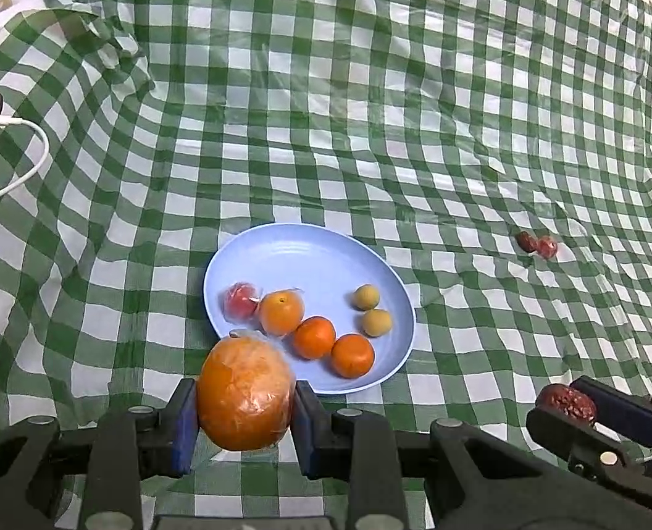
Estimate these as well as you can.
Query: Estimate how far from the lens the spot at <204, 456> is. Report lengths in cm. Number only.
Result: 30.1
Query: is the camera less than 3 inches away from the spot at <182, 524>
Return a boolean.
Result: true
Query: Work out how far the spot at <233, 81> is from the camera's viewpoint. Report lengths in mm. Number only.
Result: 621
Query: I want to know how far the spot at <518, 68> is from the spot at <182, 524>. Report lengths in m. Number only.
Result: 0.853
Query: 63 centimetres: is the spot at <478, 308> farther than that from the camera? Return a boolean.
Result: false
